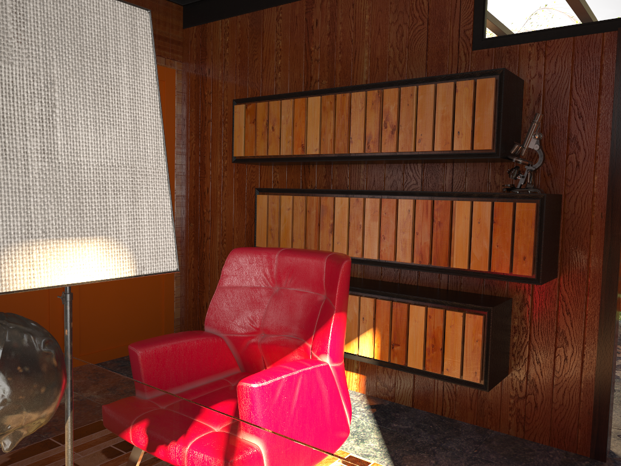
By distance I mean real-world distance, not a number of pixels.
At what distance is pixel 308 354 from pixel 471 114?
1.29m

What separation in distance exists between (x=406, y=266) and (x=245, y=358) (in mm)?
963

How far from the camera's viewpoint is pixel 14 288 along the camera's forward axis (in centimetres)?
45

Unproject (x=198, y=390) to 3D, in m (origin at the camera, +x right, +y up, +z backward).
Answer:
(-0.40, -0.56, -1.92)

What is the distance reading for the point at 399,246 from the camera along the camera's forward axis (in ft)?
8.71

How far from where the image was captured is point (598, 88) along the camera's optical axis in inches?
94.0

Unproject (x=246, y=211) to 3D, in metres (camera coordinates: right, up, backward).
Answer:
(-0.44, 0.15, -3.70)

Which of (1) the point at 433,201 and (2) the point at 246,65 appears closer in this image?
(1) the point at 433,201

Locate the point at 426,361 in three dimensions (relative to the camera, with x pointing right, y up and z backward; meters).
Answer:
(0.56, -0.62, -2.60)

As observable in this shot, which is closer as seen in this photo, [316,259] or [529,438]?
[316,259]

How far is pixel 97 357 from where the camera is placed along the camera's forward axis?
3626 millimetres

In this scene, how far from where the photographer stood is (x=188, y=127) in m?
4.02

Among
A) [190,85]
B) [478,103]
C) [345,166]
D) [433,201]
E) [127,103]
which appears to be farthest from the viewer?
[190,85]

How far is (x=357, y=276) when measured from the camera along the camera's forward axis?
3.19 meters

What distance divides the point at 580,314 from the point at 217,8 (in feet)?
9.89

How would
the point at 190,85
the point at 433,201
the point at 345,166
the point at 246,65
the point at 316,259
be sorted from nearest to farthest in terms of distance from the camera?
the point at 316,259
the point at 433,201
the point at 345,166
the point at 246,65
the point at 190,85

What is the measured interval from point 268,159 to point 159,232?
2.65m

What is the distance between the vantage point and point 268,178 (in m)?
3.56

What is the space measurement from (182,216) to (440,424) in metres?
2.38

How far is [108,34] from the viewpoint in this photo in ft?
1.71

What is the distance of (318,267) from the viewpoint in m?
2.03

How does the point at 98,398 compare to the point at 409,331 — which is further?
the point at 409,331

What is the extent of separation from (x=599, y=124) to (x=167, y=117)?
284cm
